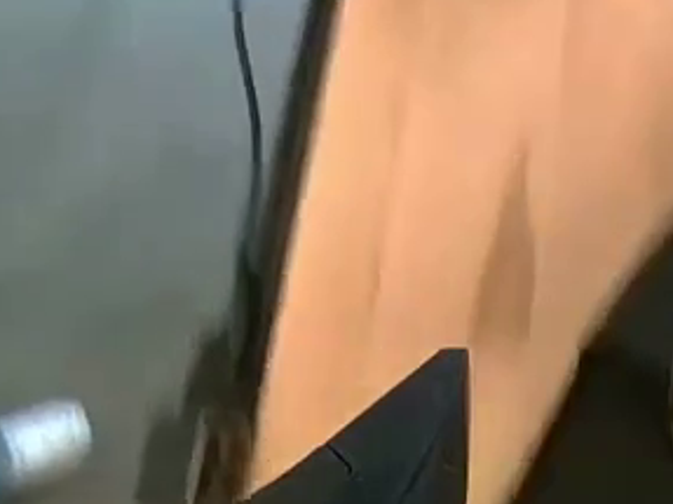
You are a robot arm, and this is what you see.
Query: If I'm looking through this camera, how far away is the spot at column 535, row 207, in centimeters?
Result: About 40.5 centimeters.
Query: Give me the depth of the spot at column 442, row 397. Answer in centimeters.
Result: About 8.5 centimeters.
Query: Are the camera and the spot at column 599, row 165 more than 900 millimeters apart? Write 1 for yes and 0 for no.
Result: 0
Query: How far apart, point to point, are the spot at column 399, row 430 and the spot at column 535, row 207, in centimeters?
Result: About 34.6 centimeters.
